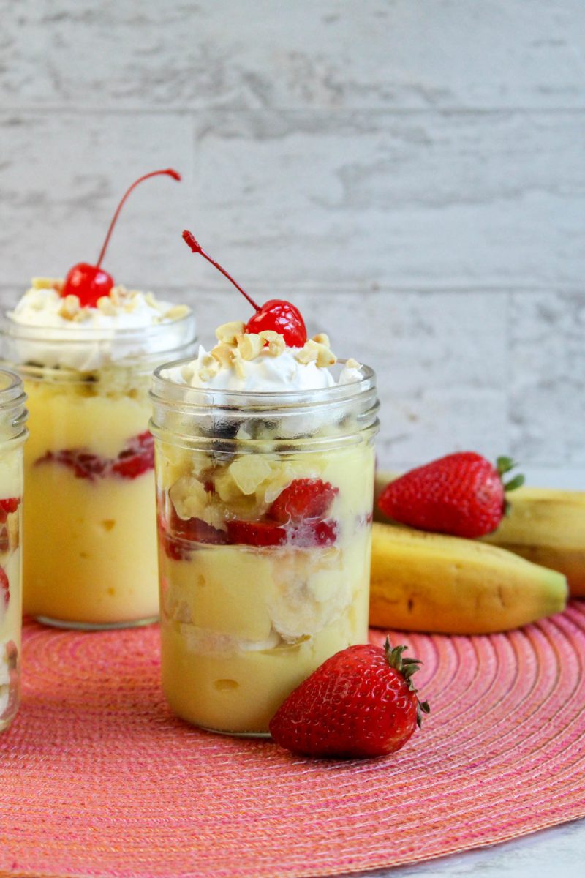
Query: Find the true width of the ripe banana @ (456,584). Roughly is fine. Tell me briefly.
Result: Something like 4cm.
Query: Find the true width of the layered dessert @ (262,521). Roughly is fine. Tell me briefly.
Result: Something like 7cm.
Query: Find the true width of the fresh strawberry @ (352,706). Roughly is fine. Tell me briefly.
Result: Something like 4cm.
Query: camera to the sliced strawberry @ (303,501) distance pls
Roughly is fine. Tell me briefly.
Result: Close to 61cm.
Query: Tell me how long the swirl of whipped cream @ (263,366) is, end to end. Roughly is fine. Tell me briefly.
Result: close to 7cm
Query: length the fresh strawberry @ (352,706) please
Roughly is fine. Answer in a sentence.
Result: I'd guess 5cm.
